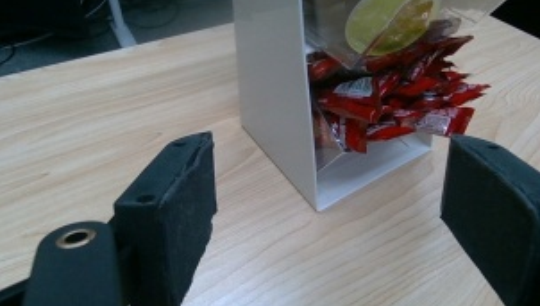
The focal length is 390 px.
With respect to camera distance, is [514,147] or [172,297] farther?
[514,147]

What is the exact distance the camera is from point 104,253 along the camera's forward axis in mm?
65

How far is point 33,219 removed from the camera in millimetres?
306

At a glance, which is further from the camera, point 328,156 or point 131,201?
point 328,156

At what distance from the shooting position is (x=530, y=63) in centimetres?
47.7

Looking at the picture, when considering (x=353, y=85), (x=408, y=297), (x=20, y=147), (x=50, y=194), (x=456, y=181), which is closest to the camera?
(x=456, y=181)

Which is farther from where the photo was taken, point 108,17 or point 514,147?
point 108,17

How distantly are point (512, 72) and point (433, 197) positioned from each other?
25.4 cm

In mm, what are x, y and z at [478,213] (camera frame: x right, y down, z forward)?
(46, 13, 83)

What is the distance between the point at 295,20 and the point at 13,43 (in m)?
1.91

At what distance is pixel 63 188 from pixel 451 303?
30.8 cm

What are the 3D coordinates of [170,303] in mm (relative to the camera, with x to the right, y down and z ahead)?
(-19, 29, 77)

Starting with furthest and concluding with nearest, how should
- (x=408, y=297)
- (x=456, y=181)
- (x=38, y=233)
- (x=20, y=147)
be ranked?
(x=20, y=147) > (x=38, y=233) > (x=408, y=297) > (x=456, y=181)

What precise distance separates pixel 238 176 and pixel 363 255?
123mm

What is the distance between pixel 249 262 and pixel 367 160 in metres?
0.14

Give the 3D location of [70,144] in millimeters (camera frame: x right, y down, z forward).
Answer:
(-182, -8, 365)

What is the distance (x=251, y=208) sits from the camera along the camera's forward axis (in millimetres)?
314

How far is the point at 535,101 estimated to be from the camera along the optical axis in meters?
0.42

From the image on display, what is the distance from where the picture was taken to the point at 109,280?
60 mm

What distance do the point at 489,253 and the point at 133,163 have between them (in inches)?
12.44

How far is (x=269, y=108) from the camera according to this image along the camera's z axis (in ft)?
1.03

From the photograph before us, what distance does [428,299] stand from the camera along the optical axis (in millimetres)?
260

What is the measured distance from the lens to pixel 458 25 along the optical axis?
24.1cm
